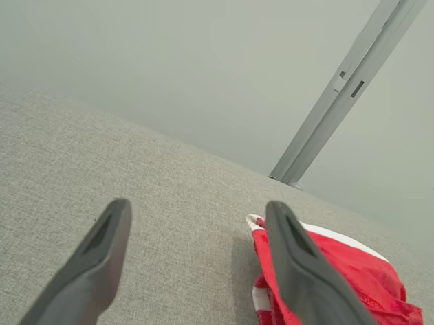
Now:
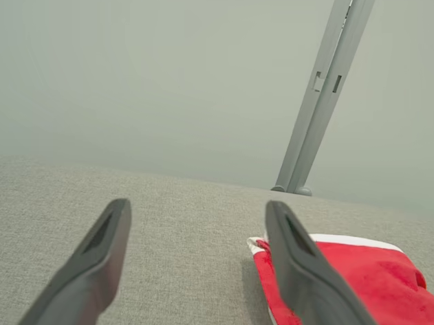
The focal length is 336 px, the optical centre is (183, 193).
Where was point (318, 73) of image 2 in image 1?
[342, 74]
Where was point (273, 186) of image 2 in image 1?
[271, 172]
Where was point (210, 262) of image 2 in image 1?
[202, 231]
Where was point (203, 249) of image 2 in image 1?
[197, 217]
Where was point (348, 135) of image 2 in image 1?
[354, 143]
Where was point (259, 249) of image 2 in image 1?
[258, 227]
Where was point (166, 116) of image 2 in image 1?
[181, 78]
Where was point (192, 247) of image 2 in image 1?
[187, 213]
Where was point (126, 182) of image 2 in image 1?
[130, 132]
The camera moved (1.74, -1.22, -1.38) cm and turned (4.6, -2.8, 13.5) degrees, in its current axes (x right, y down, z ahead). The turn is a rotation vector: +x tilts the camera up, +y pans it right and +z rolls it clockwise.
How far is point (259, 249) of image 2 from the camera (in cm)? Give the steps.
Match in image 1: (258, 227)
Lens distortion: small
With the camera's turn undone = (258, 227) rotated by (-4.6, 2.8, -13.5) degrees = (285, 234)
Disparity in x = 285 − 259 = 26 px
Pixels from centre = 285 − 183 = 102 px
Depth = (focal length × move right − pixels from centre × move ahead) ÷ disparity = (336 × 1.74 − 102 × (-1.38)) ÷ 26 = (584.64 − (-140.76)) ÷ 26 = 725.4 ÷ 26 = 27.9 cm
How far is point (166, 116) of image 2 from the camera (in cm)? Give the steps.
Match in image 1: (181, 78)
Lens distortion: small
With the camera's turn undone = (181, 78) rotated by (-4.6, 2.8, -13.5) degrees = (174, 109)
Disparity in x = 174 − 166 = 8 px, too small to triangulate
Estimated depth ≈ 71.7 cm
